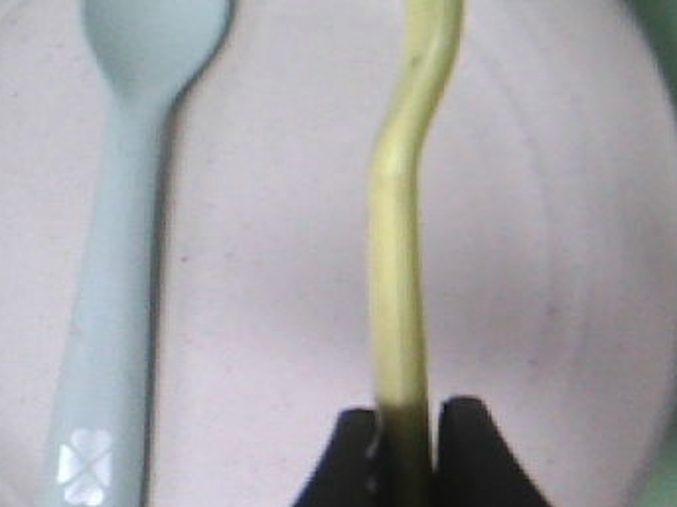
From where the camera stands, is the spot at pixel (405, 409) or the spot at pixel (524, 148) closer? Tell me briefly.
Closer: the spot at pixel (405, 409)
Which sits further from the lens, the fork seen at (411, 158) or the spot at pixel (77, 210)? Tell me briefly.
Looks like the spot at pixel (77, 210).
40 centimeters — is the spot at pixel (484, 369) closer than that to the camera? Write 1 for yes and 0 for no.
1
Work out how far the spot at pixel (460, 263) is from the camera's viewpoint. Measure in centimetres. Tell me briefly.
Roughly 21.1 centimeters from the viewpoint.
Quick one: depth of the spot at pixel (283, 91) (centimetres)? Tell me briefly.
About 21.9 centimeters from the camera.
